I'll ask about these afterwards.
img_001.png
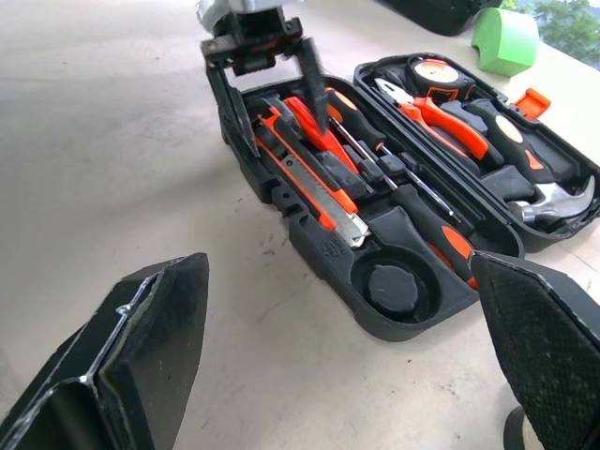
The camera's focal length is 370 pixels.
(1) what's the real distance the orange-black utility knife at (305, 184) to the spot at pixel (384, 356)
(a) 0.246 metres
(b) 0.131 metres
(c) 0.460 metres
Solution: b
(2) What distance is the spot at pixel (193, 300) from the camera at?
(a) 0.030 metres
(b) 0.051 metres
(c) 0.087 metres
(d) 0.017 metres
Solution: c
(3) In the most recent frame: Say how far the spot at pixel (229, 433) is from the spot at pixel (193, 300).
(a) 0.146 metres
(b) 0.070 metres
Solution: a
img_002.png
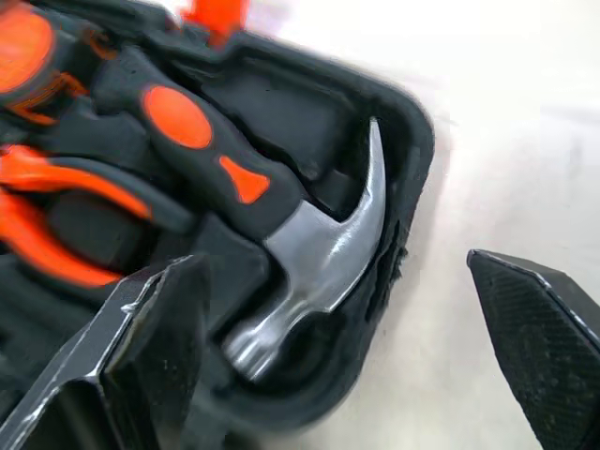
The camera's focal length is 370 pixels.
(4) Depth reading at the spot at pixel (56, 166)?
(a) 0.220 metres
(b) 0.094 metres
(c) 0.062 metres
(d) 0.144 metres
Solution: d
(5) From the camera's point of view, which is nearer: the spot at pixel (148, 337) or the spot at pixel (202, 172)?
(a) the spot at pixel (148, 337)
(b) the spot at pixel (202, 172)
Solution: a
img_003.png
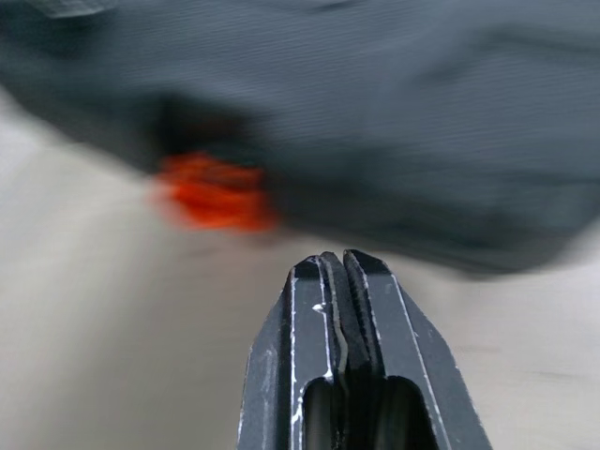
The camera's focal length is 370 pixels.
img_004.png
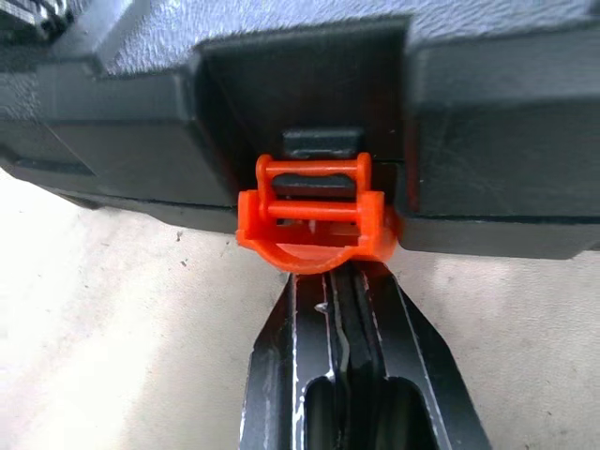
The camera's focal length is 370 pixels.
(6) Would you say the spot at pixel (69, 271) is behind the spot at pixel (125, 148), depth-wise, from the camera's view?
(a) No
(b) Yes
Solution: b
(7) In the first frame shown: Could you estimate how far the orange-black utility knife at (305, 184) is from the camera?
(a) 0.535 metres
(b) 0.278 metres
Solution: b
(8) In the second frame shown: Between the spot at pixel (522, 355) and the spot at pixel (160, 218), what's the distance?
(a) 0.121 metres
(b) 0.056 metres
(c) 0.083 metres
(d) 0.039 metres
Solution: a
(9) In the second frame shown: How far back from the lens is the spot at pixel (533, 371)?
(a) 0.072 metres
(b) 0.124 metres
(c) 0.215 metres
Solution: a
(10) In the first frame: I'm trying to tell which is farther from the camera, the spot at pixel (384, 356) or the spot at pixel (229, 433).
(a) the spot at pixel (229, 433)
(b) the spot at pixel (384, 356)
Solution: b
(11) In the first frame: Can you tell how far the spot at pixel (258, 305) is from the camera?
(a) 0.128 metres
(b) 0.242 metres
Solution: b
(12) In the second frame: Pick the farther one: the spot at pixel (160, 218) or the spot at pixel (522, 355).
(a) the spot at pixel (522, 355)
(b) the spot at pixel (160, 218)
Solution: b
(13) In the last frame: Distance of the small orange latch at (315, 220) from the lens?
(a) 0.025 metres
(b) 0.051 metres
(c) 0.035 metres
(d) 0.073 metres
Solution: d
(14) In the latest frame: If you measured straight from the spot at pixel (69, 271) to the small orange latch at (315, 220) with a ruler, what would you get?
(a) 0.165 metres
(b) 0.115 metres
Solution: b
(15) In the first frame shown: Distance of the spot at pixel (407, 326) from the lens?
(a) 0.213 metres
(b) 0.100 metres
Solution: a
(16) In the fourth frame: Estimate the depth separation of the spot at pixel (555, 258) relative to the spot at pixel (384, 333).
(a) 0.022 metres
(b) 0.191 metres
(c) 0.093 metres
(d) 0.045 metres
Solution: a
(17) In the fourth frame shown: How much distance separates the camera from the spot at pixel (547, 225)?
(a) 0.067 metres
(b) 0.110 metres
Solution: a
